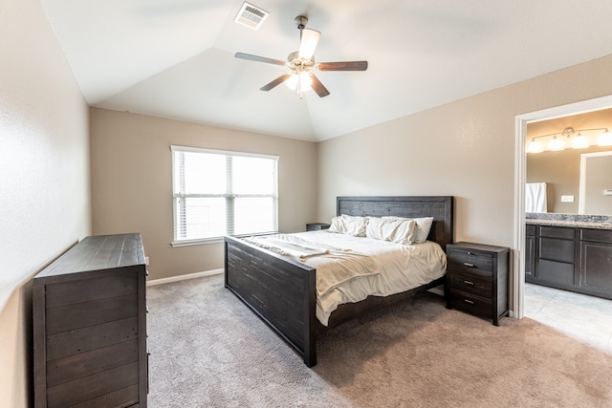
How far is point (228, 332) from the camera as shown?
254cm

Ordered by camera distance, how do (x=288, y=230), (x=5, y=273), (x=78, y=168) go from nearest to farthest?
1. (x=5, y=273)
2. (x=78, y=168)
3. (x=288, y=230)

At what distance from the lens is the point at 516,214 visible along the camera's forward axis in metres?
2.82

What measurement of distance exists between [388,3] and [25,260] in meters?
3.14

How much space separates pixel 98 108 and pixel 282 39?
2670 millimetres

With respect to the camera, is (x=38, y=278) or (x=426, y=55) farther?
(x=426, y=55)

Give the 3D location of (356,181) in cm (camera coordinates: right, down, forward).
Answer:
(93, -42, 476)

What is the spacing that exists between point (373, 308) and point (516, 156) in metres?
2.25

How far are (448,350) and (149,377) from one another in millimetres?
2387

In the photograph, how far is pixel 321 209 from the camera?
5.60 metres

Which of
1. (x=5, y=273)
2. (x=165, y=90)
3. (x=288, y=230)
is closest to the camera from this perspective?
(x=5, y=273)

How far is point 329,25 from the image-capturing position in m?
2.65

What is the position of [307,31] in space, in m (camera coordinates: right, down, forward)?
(0.01, -1.36, 2.02)

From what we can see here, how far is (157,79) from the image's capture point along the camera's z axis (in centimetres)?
336

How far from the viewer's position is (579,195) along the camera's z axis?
154 inches

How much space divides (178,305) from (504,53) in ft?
14.7

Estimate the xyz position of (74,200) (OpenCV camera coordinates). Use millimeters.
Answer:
(-2139, -35, 2381)

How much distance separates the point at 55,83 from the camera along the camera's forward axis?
1833 millimetres

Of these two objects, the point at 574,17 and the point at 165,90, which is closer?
the point at 574,17

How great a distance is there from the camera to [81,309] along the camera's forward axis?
1.26 meters

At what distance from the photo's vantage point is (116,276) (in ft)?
4.36

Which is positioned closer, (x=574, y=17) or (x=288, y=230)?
(x=574, y=17)

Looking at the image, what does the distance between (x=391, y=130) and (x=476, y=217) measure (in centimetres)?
180
